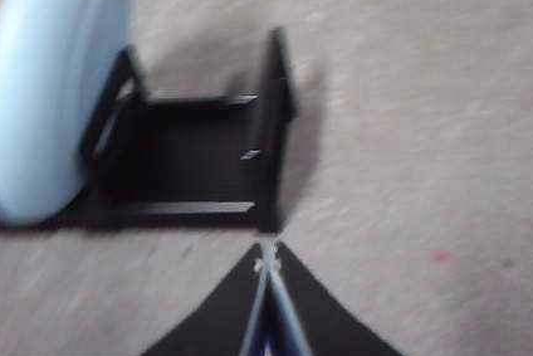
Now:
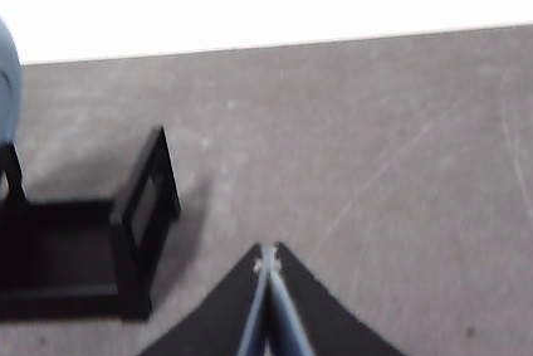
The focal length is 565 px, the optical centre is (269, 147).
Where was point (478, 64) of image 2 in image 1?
out of view
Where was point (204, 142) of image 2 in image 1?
[315, 18]
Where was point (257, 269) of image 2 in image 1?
on the gripper
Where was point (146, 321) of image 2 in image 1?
[278, 231]
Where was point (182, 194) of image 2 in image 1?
[297, 87]
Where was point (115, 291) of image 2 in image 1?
[244, 209]
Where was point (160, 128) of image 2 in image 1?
[277, 31]
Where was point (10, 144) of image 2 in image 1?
[128, 48]
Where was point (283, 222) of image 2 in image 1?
[406, 123]
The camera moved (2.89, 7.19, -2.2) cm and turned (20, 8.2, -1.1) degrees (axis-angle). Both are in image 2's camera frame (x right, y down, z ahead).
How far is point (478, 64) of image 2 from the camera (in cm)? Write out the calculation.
In image 1: out of view, so can't triangulate
Depth ≈ 66.2 cm
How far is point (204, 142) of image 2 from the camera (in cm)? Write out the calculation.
In image 1: (315, 18)
Lens distortion: small
Corrected for the turn = (315, 18) rotated by (-20, -8.2, 1.1) degrees = (234, 218)
Disparity in y = 218 - 142 = 76 px
Pixels from centre = 218 - 147 = 71 px
Depth = (focal length * move down - pixels from centre * move ahead) / disparity = (565 * 7.19 - 71 * (-2.2)) / 76 = (4062.35 - (-156.2)) / 76 = 4218.55 / 76 = 55.5 cm
